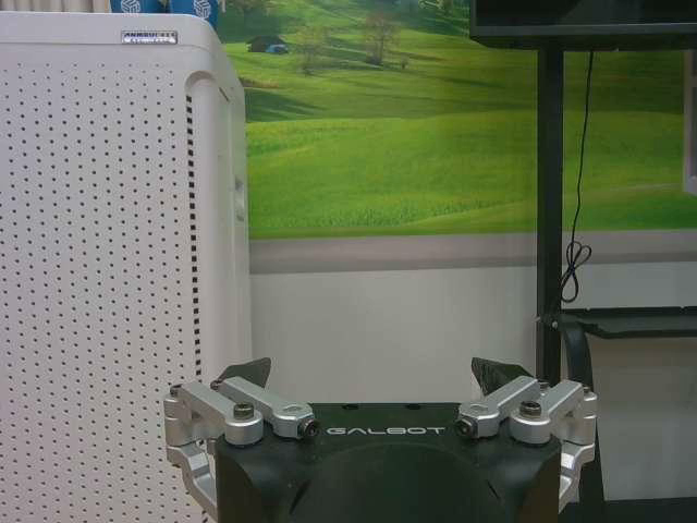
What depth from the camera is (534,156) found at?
1.064m

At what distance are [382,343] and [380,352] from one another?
0.023 metres

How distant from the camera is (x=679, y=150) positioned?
1084 mm

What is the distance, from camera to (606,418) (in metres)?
1.116

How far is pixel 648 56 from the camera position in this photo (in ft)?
3.493

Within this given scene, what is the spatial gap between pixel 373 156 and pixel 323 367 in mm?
537

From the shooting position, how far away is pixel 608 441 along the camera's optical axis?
44.04 inches

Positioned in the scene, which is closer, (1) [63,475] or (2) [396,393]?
(1) [63,475]

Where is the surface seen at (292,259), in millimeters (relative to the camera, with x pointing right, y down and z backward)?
(-141, -19, -1051)

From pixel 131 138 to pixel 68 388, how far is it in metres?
0.340

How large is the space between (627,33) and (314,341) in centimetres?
92.3

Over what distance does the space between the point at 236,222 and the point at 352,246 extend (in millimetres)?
380

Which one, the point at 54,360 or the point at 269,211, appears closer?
the point at 54,360

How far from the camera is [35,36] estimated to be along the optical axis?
0.537 metres

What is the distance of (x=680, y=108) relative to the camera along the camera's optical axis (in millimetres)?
1077

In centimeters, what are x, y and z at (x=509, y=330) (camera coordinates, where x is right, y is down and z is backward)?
(40.6, 16.1, -109.1)

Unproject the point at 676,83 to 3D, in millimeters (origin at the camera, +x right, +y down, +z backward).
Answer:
(824, -466, -1073)

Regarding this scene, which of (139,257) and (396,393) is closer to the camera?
(139,257)

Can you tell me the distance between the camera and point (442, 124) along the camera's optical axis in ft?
3.442

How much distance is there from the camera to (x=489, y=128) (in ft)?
3.461

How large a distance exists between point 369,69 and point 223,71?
48.7cm
